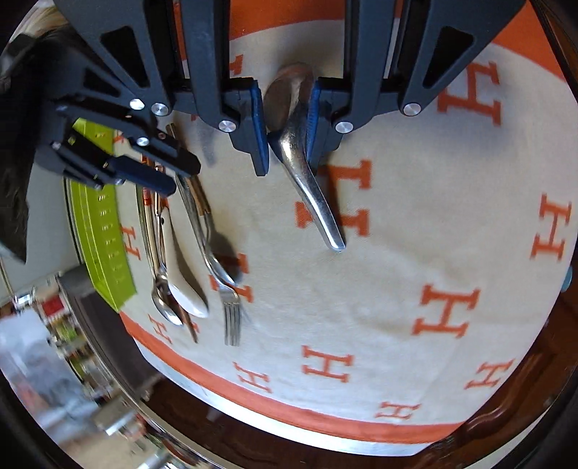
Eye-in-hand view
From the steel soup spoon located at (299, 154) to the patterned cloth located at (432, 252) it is 4 inches.
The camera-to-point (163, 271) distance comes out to 8 inches.
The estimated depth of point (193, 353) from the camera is 10 inches.
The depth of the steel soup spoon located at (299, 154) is 4 inches.
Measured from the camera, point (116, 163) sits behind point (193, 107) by 2 inches.
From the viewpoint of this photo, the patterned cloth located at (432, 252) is 4 inches away.
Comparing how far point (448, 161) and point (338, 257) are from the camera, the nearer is point (448, 161).
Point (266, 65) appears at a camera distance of 5 inches.
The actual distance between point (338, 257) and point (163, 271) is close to 7 inches.
